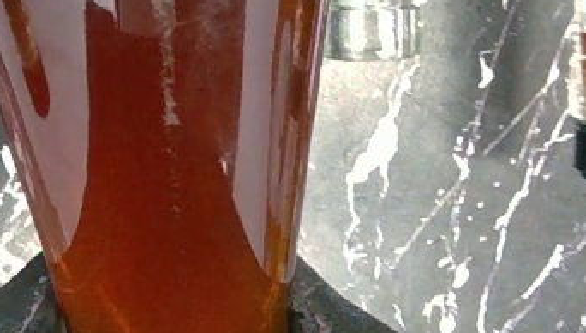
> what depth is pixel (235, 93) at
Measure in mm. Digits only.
92
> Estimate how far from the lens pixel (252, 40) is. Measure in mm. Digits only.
91
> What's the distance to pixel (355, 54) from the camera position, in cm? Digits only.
22.9
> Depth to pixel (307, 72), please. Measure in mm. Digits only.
101
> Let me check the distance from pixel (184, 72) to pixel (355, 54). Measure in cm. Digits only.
14.5
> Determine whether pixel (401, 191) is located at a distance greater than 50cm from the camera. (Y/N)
N
